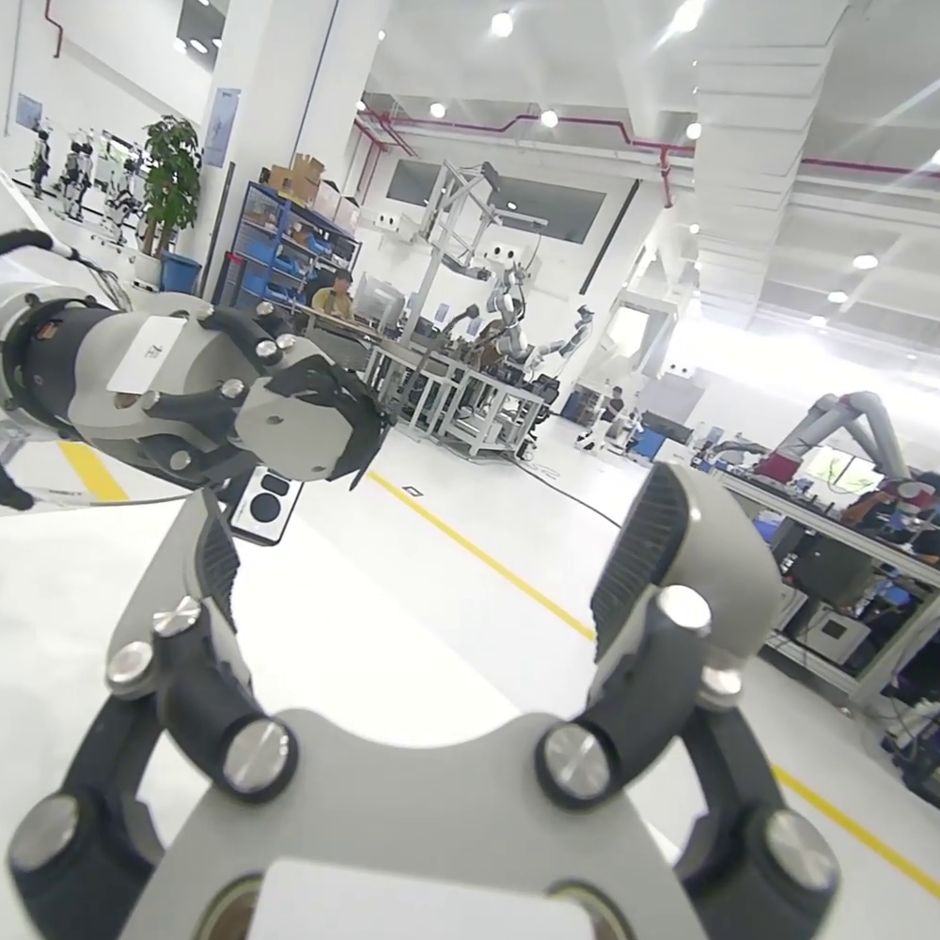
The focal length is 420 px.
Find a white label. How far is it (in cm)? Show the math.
Location: (328, 926)
Edges: (252, 924), (590, 924)
Apparent span = 590 - 252 = 338 px
Physical span ≈ 3.3 cm
Distance from the camera = focal length · physical span / apparent span = 420 · 3.3 / 338 = 4.1 cm
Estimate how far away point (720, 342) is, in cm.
577.0
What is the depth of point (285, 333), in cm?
17.8
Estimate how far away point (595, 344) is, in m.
5.988
